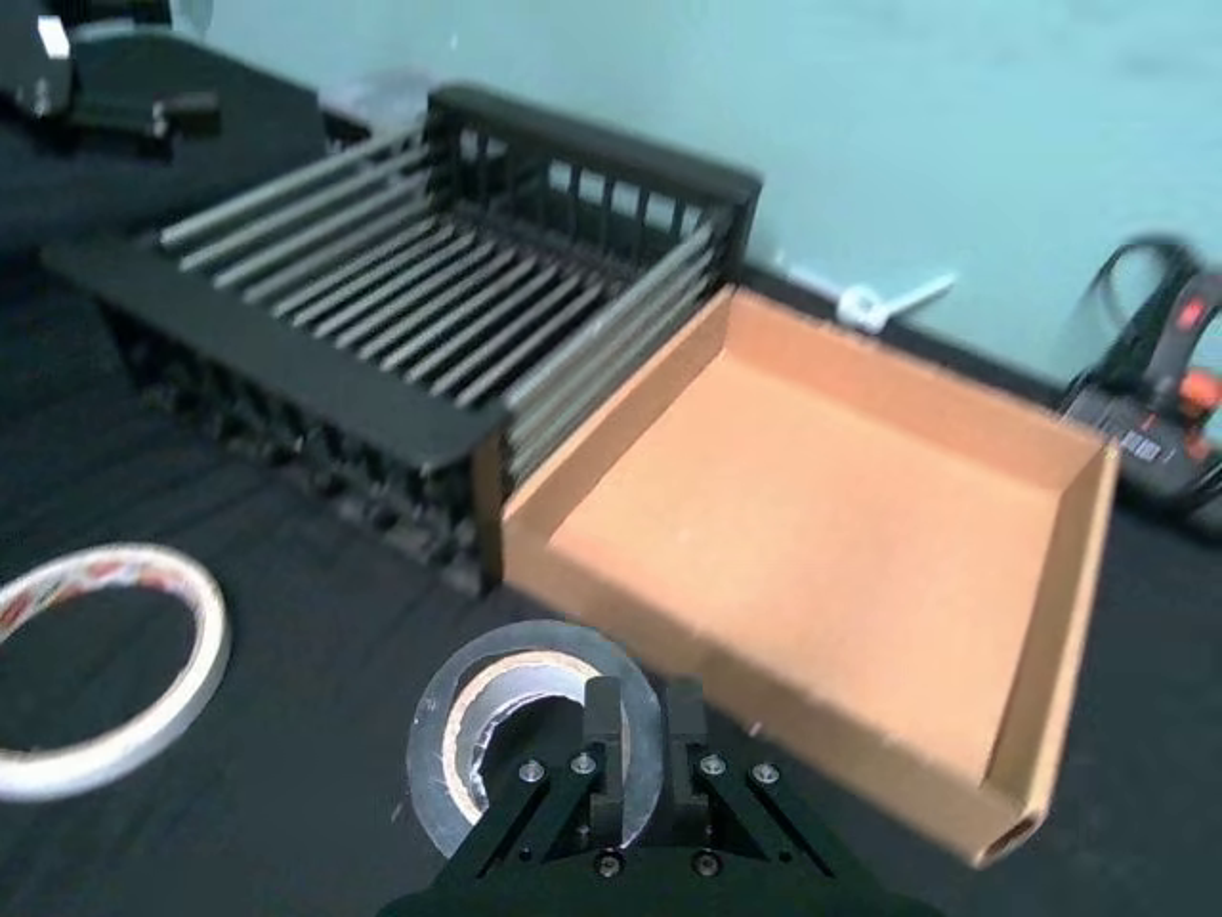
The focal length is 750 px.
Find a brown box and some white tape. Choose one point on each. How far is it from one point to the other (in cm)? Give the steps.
Brown box: pixel (816, 524), depth: about 34.0 cm
White tape: pixel (86, 765), depth: about 23.5 cm
Difference in the image plane: about 26.7 cm
Depth difference = 34.0 - 23.5 = 10.5 cm
Straight-line distance = sqrt(difference in the image plane^2 + depth difference^2) = sqrt(26.7^2 + 10.5^2) = 28.7 cm
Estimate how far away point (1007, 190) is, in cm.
39.2
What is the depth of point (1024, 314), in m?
0.42
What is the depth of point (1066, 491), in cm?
35.7
